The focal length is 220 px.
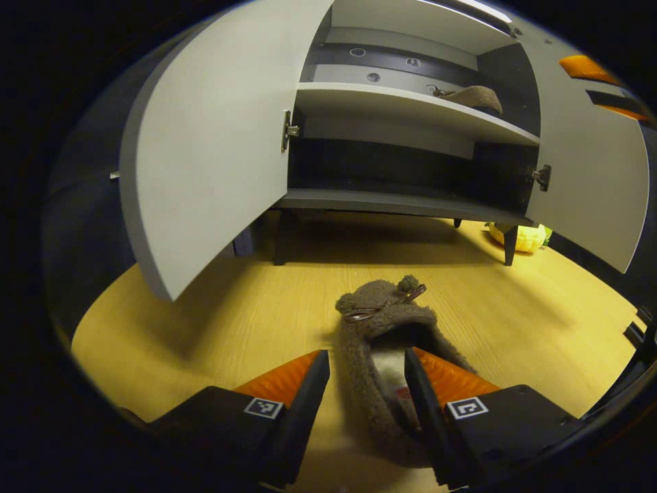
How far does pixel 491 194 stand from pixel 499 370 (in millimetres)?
470

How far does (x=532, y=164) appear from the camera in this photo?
0.267 m

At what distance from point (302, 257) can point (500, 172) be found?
20.11 inches

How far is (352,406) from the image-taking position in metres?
0.149

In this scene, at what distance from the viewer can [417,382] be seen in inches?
3.51

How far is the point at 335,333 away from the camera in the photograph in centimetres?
23.9

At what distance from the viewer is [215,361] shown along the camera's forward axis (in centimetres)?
18.9

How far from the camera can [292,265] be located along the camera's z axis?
38.2 centimetres

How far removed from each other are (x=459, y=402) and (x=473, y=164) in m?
0.667

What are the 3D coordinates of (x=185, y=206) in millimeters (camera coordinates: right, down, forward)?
(-78, -24, 98)

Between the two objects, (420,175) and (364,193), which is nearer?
(364,193)

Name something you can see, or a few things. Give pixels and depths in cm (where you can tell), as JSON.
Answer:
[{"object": "slipper", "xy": [380, 342]}, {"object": "floor", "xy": [217, 328], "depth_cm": 23.6}]

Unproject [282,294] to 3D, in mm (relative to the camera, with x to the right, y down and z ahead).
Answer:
(-69, 78, 307)

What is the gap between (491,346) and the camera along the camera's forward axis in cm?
19.3

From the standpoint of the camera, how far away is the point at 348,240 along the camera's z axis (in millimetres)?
480

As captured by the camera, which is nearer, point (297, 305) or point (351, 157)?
point (297, 305)

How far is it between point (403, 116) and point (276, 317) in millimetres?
472
